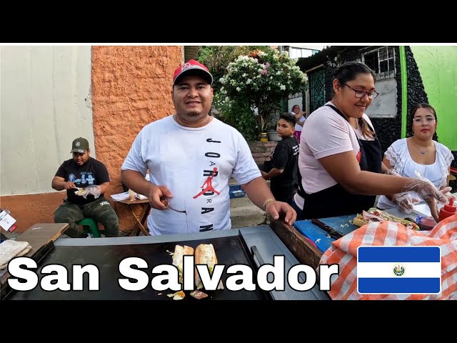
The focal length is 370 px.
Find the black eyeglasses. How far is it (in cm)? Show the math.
Location: (363, 92)
Opposite edges: (341, 82), (376, 96)
Span in pixels = sqrt((376 - 341)^2 + (96 - 82)^2) = 38 px
Real span ≈ 16.3 cm
Depth = focal length * real span / span in pixels = 370 * 16.3 / 38 = 158.7 cm
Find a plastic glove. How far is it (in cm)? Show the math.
Location: (426, 193)
Opposite edges: (413, 179), (438, 214)
Span in pixels = sqrt((438 - 413)^2 + (214 - 179)^2) = 43 px
Real span ≈ 16.9 cm
Depth = focal length * real span / span in pixels = 370 * 16.9 / 43 = 145.4 cm
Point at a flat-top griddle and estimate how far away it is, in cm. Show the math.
Location: (147, 254)
Opposite edges: (8, 294), (254, 264)
Span in pixels = sqrt((254 - 8)^2 + (294 - 264)^2) = 248 px
Real span ≈ 84.3 cm
Depth = focal length * real span / span in pixels = 370 * 84.3 / 248 = 125.8 cm
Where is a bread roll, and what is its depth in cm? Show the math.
Location: (205, 259)
Opposite edges: (202, 287), (205, 244)
Span in pixels = sqrt((205 - 202)^2 + (287 - 244)^2) = 43 px
Real span ≈ 14.1 cm
Depth = focal length * real span / span in pixels = 370 * 14.1 / 43 = 121.3 cm
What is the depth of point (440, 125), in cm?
214.2
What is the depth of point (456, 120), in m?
2.01
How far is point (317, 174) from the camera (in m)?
1.62
